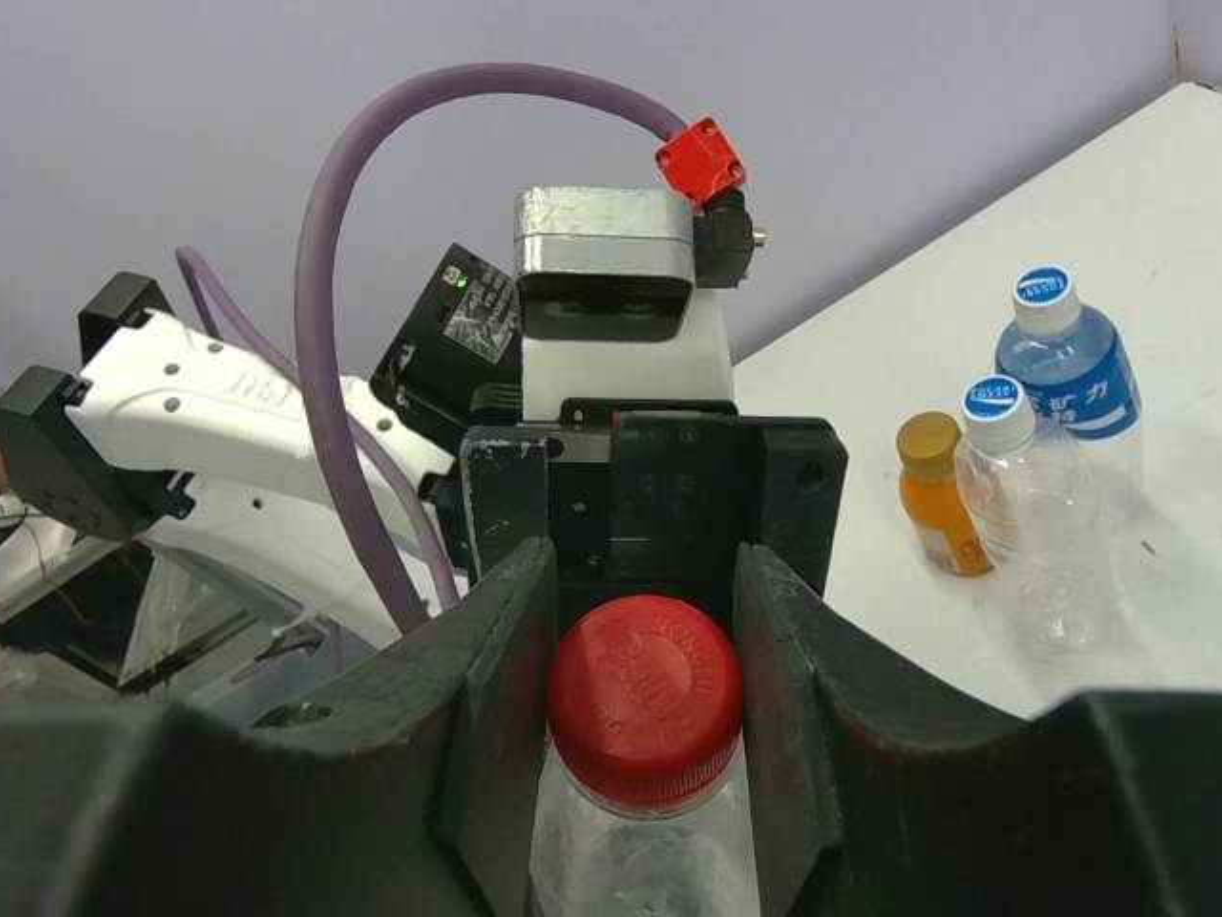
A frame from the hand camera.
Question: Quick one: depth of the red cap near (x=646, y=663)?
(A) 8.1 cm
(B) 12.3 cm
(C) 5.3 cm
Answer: (B) 12.3 cm

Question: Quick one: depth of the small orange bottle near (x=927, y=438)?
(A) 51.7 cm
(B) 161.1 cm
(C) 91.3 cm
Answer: (A) 51.7 cm

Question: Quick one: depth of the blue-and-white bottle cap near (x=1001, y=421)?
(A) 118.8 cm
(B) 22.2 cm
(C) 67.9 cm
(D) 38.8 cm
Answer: (D) 38.8 cm

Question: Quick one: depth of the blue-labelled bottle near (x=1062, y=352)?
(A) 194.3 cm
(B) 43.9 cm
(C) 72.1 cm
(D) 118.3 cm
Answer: (B) 43.9 cm

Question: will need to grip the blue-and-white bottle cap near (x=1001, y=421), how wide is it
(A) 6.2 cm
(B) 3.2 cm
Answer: (B) 3.2 cm

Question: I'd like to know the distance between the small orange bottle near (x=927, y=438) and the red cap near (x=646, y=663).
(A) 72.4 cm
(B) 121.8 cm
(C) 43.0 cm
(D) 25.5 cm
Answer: (C) 43.0 cm

